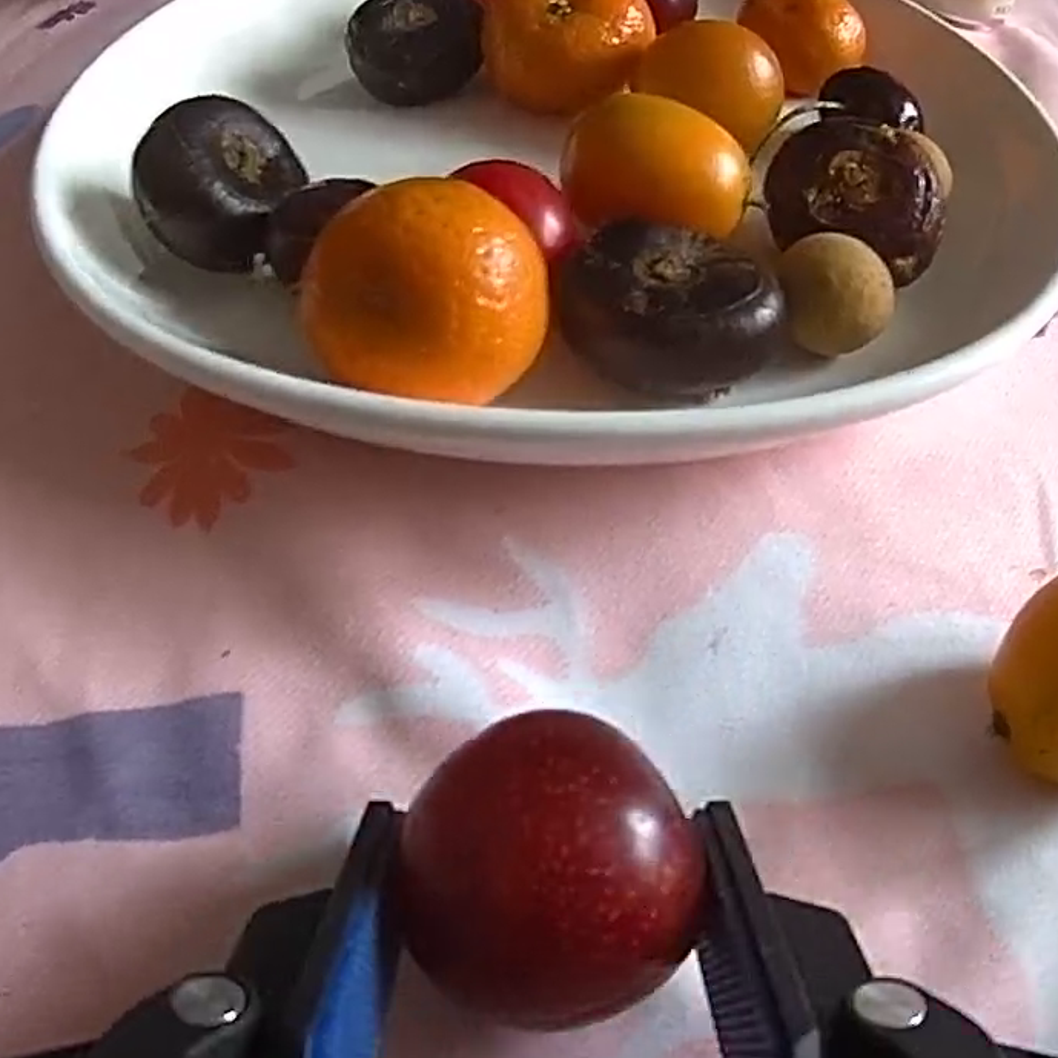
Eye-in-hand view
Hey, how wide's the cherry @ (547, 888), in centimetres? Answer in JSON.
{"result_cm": 3.5}
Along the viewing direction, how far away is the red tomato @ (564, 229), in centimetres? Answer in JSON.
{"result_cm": 17.2}
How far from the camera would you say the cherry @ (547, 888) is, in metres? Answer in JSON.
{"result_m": 0.094}
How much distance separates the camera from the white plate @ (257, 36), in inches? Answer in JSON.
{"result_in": 9.6}
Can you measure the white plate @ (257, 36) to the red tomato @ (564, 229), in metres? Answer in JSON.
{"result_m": 0.153}
